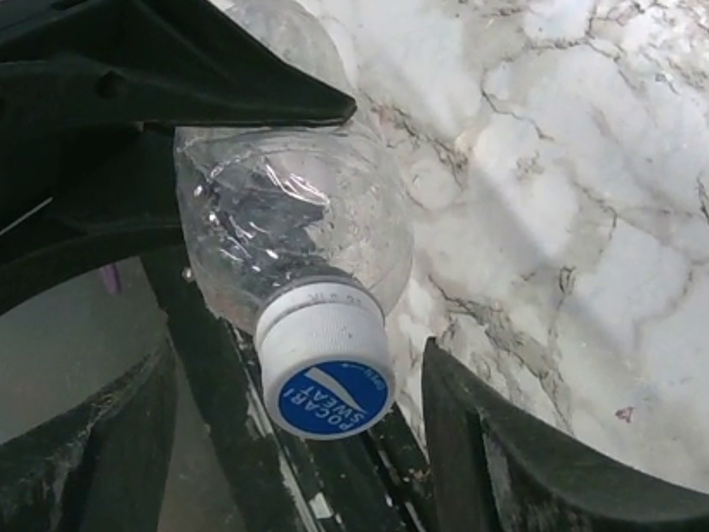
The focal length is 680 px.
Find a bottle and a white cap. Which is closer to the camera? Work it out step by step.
Bottle: at (293, 212), depth ≈ 17.1 cm
White cap: at (328, 380), depth ≈ 14.5 cm
Depths: 14.5 < 17.1
Closer to the camera: white cap
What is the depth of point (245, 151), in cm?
19.0
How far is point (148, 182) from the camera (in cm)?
24.2
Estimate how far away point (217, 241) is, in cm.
18.1
